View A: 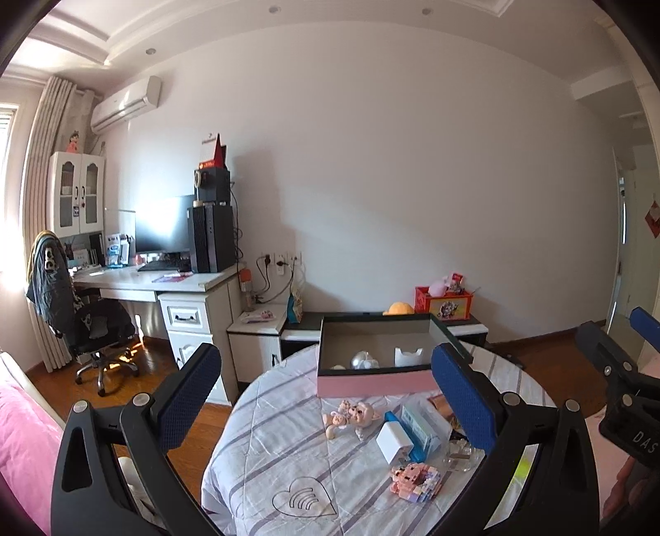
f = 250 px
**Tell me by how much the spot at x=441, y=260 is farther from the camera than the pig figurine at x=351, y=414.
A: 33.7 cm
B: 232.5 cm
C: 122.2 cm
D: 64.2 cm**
C

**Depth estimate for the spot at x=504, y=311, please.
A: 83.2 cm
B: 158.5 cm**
B

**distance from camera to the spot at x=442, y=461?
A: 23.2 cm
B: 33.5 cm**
A

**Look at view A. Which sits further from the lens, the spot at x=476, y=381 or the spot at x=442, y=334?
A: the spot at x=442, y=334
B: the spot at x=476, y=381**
A

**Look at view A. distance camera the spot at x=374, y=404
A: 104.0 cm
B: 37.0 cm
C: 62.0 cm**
B

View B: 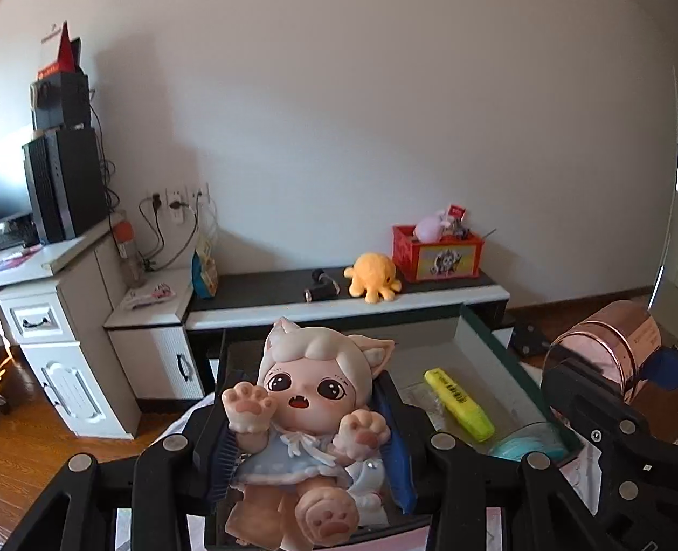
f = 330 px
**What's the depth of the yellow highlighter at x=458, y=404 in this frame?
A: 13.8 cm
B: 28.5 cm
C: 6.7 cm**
B

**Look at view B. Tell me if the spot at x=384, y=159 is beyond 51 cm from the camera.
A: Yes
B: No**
A

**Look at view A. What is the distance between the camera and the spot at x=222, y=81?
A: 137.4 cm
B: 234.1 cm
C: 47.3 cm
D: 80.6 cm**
A

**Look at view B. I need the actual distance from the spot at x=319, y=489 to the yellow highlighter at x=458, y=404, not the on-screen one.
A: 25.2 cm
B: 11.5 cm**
A

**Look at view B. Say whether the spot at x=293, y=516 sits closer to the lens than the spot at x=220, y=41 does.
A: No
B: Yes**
B

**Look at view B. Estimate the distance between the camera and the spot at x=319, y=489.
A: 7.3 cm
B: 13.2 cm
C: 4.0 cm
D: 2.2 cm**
A

